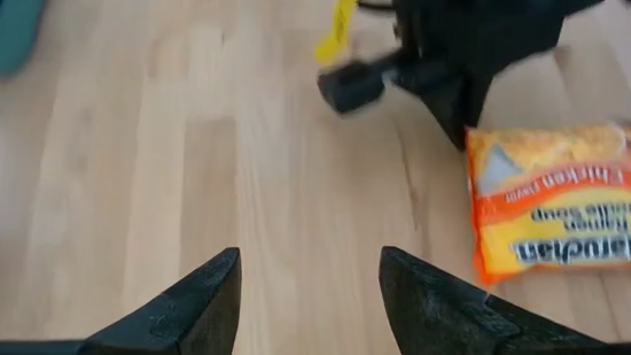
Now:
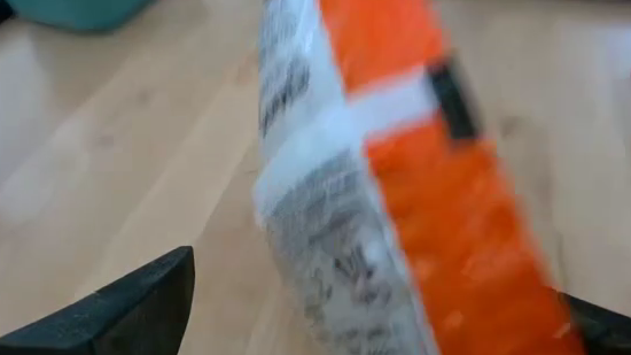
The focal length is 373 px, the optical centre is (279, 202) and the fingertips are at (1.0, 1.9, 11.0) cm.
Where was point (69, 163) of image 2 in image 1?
[65, 191]
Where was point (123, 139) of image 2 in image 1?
[93, 157]
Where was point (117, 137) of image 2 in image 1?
[88, 157]
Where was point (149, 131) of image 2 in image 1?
[108, 142]
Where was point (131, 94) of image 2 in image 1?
[77, 114]
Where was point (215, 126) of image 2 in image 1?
[154, 120]
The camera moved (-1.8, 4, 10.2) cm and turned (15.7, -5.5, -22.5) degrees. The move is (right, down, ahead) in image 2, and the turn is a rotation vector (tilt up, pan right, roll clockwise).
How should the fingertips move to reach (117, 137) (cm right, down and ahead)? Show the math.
In image 1: (88, 157)
Lens distortion: small
Without the rotation = (88, 157) rotated by (-15.7, 5.5, 22.5) degrees = (144, 198)
Shift in y = 198 - 137 = 61 px
Pixels from centre = 198 - 202 = -4 px
Depth = (focal length · move down - pixels from centre · move ahead) / shift = (373 · 4 - (-4) · 10.2) / 61 = (1492 - (-40.8)) / 61 = 1532.8 / 61 = 25.1 cm
Right of the camera = (x - centre x) · depth / focal length = (117 - 279) · 25.1 / 373 = -10.9 cm
Down from the camera = (y - centre y) · depth / focal length = (137 - 202) · 25.1 / 373 = -4.4 cm
Offset = (right, down, depth) - fingertips = (-10.9, -4.4, 25.1) - (1.0, 1.9, 11.0) = (-11.9, -6.3, 14.1) cm
Would closing now pinch that exact spot? no
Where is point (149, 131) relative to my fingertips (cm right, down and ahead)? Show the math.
In image 1: (108, 142)
Lens distortion: small
Without the rotation = (108, 142) rotated by (-15.7, 5.5, 22.5) degrees = (167, 192)
Shift in y = 192 - 131 = 61 px
Pixels from centre = 192 - 202 = -10 px
Depth = (focal length · move down - pixels from centre · move ahead) / shift = (373 · 4 - (-10) · 10.2) / 61 = (1492 - (-102)) / 61 = 1594 / 61 = 26.1 cm
Right of the camera = (x - centre x) · depth / focal length = (149 - 279) · 26.1 / 373 = -9.1 cm
Down from the camera = (y - centre y) · depth / focal length = (131 - 202) · 26.1 / 373 = -5.0 cm
Offset = (right, down, depth) - fingertips = (-9.1, -5.0, 26.1) - (1.0, 1.9, 11.0) = (-10.1, -6.9, 15.1) cm
Would closing now pinch that exact spot? no
